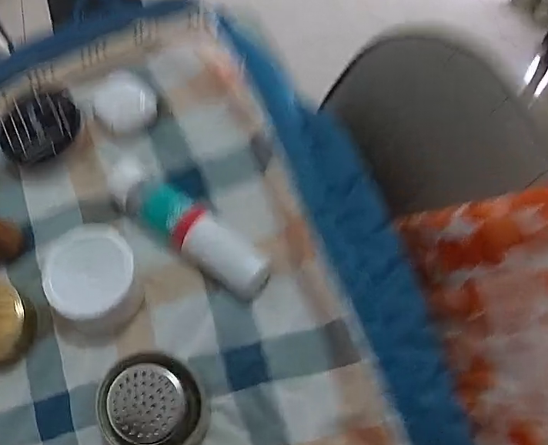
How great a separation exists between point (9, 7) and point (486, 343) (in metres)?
1.83

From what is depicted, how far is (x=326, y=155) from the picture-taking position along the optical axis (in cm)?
38.5

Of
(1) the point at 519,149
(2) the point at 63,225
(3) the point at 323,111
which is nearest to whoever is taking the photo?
(1) the point at 519,149

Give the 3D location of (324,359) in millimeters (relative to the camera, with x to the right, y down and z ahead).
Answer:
(36, 91, 313)

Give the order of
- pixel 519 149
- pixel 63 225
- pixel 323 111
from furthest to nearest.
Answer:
pixel 323 111, pixel 63 225, pixel 519 149

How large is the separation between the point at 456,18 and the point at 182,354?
175.3 cm

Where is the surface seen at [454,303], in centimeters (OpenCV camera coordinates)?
(13.5, 5.2, 33.2)

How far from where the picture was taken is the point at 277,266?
33.4 centimetres

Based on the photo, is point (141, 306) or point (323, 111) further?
point (323, 111)

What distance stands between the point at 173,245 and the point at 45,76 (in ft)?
0.69

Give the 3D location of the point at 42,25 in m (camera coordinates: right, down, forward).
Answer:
(-0.728, -0.724, 1.402)

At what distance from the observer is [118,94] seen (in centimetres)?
38.0

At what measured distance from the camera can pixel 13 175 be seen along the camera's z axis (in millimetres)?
363

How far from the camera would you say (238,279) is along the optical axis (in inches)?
12.86

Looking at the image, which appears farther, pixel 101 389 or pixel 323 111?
pixel 323 111

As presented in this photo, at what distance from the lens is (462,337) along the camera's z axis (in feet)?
1.07

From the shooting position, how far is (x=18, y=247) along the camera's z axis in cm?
33.8

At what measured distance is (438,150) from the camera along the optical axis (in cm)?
34.3

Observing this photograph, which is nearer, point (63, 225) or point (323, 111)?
point (63, 225)

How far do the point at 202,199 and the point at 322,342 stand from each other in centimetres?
13.7

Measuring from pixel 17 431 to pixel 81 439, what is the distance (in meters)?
0.05

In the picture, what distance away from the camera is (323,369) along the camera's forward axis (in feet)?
1.02

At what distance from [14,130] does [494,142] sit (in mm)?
373
